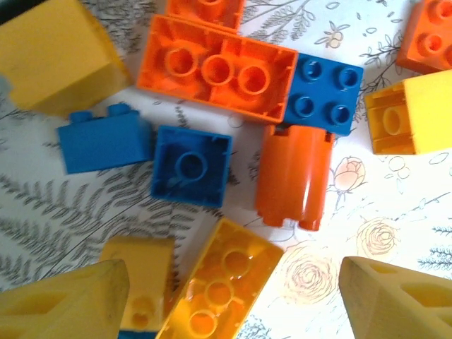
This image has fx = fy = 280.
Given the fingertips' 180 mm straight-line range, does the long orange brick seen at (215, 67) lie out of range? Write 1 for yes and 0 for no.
0
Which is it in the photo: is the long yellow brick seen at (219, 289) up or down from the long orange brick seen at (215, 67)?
down
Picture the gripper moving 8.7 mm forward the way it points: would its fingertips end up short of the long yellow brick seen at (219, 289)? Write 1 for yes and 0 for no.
1
